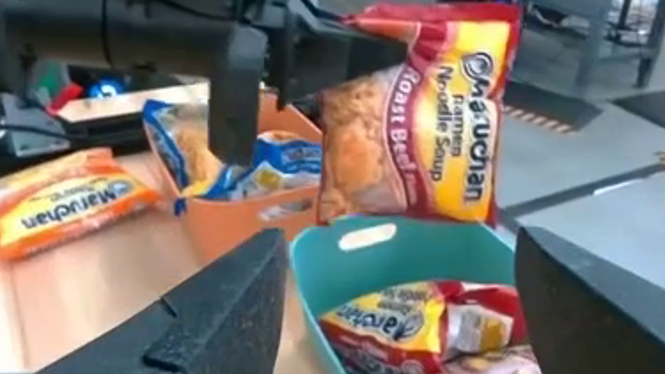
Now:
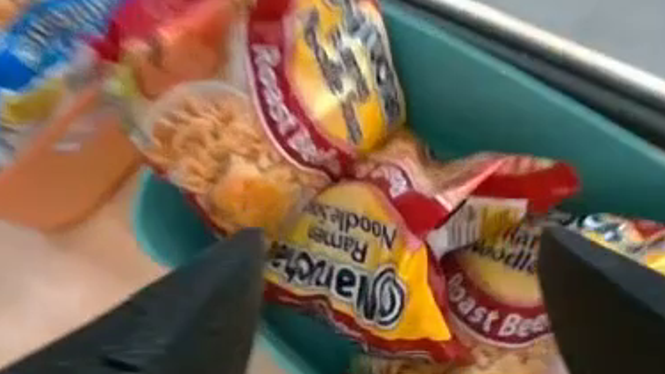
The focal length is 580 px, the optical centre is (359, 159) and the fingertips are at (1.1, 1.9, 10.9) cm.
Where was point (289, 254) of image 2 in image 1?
[359, 313]
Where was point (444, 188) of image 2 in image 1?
[468, 283]
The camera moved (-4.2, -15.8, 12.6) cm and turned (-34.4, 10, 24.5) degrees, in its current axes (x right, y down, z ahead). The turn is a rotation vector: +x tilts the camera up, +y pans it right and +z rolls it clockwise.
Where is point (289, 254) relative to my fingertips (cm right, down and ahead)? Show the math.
Same point in image 1: (359, 313)
Lens distortion: small
With the camera's turn undone = (359, 313) rotated by (34.4, -10, -24.5) degrees = (245, -28)
Disparity in y = -28 - 254 = -282 px
Pixels from centre = -28 - 159 = -187 px
Depth = (focal length * move down - pixels from centre * move ahead) / disparity = (580 * (-15.8) - (-187) * 12.6) / (-282) = (-9164 - (-2356.2)) / (-282) = -6807.8 / (-282) = 24.1 cm
Right of the camera = (x - centre x) * depth / focal length = (289 - 359) * 24.1 / 580 = -2.9 cm
Down from the camera = (y - centre y) * depth / focal length = (254 - 159) * 24.1 / 580 = 3.9 cm
Offset = (right, down, depth) - fingertips = (-2.9, 3.9, 24.1) - (1.1, 1.9, 10.9) = (-4.0, 2.0, 13.2) cm
If I closed now, would that point be between the fingertips? no
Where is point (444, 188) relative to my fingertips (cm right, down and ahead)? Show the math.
Same point in image 1: (468, 283)
Lens distortion: small
With the camera's turn undone = (468, 283) rotated by (34.4, -10, -24.5) degrees = (335, -107)
Disparity in y = -107 - 188 = -295 px
Pixels from centre = -107 - 159 = -266 px
Depth = (focal length * move down - pixels from centre * move ahead) / disparity = (580 * (-15.8) - (-266) * 12.6) / (-295) = (-9164 - (-3351.6)) / (-295) = -5812.4 / (-295) = 19.7 cm
Right of the camera = (x - centre x) * depth / focal length = (444 - 359) * 19.7 / 580 = 2.9 cm
Down from the camera = (y - centre y) * depth / focal length = (188 - 159) * 19.7 / 580 = 1.0 cm
Offset = (right, down, depth) - fingertips = (2.9, 1.0, 19.7) - (1.1, 1.9, 10.9) = (1.8, -0.9, 8.8) cm
If I closed now, would that point be between the fingertips? no
